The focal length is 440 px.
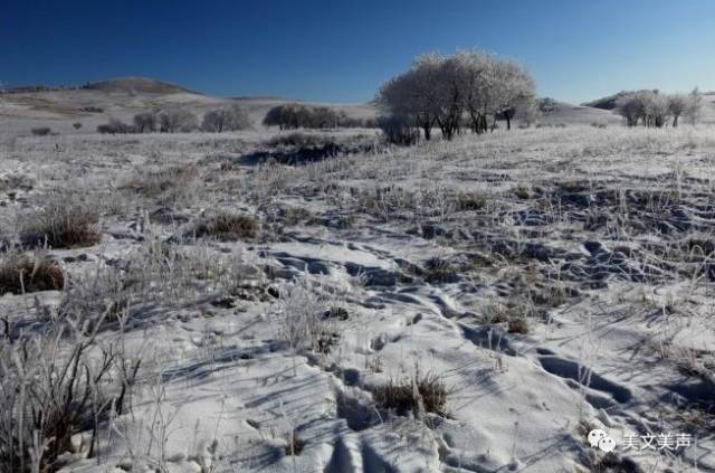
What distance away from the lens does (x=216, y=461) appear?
2.24 m

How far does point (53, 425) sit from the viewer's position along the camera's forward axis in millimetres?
2133

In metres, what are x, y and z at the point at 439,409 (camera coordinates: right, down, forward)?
(0.50, 1.05, 2.67)

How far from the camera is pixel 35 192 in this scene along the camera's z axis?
9531mm

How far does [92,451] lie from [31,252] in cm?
369

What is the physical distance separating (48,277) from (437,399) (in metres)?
3.95

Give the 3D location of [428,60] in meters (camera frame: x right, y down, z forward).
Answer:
(5.06, -12.51, 31.45)

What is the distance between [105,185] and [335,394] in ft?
36.9

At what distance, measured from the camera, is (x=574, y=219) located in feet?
22.1

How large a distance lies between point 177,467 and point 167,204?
286 inches

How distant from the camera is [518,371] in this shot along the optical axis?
3086 mm

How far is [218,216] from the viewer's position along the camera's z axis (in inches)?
269

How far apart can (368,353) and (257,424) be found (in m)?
1.05

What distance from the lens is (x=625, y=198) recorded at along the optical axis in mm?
6957

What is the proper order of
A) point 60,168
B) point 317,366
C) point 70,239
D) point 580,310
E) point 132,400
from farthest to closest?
point 60,168 > point 70,239 > point 580,310 > point 317,366 > point 132,400

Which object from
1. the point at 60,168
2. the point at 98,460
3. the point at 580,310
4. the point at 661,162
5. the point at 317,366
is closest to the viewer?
the point at 98,460

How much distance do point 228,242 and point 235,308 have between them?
231 centimetres

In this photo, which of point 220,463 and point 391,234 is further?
point 391,234

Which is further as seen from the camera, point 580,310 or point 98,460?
point 580,310

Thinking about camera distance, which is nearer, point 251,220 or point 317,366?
point 317,366

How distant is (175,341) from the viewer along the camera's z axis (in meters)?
3.38

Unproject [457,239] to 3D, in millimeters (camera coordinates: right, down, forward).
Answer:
(1370, 46, 6043)

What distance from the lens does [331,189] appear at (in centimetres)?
960
